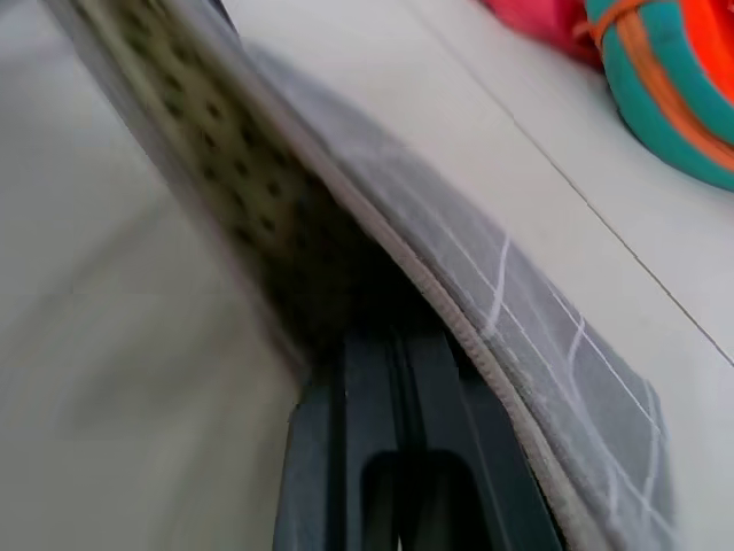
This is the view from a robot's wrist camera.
Prompt: depth from camera for the spot at pixel (530, 149)
I need it in inches. Tell me briefly.
Response: Maybe 12.2 inches.

Prompt: What's the as-the-crow-flies distance from the spot at pixel (432, 427) to the spot at pixel (306, 402) (inches)? Tell me briefly.
Response: Somewhere around 0.7 inches.

Prompt: what is distance of the spot at pixel (395, 336) to the camera
I need it in inches. Tell me briefly.
Response: The camera is 2.7 inches from the spot at pixel (395, 336).

Prompt: Where along the depth axis is the spot at pixel (514, 467), counting from the camera (inches)? Tell me briefly.
Response: The camera is 2.2 inches from the spot at pixel (514, 467).

